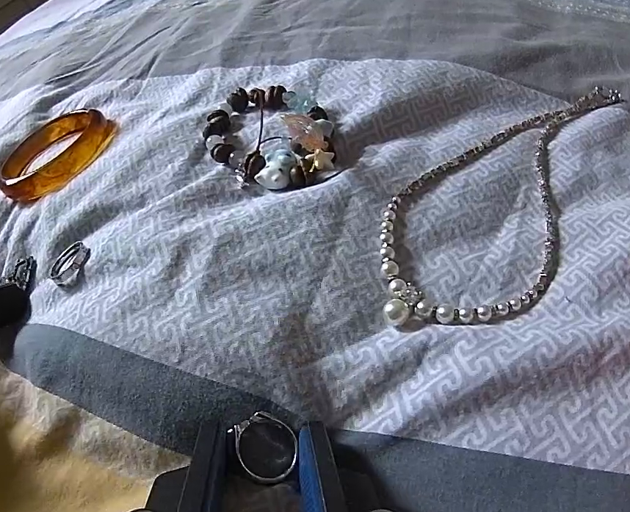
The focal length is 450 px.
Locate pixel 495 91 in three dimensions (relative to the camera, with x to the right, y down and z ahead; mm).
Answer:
(88, -82, 198)

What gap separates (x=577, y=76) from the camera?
0.205 metres

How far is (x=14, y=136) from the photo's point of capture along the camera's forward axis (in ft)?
0.839

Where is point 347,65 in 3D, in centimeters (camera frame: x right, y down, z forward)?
(1.9, -10.1, 22.5)

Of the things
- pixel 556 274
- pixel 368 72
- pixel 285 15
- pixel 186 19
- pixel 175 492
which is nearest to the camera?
pixel 175 492

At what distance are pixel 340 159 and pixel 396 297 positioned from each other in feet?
0.228

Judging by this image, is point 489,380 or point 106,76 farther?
point 106,76

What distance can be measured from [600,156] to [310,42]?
0.569ft

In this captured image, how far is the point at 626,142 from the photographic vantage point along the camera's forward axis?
168 millimetres

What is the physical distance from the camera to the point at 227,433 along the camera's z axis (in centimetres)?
10.8

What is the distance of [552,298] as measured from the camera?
0.410 ft

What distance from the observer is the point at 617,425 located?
94mm

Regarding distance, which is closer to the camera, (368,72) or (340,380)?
(340,380)

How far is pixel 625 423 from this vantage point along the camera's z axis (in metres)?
0.093

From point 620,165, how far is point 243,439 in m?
0.181

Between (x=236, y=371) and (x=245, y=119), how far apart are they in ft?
0.423

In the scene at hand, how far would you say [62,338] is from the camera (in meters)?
0.141

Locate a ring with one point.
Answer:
(267, 448)
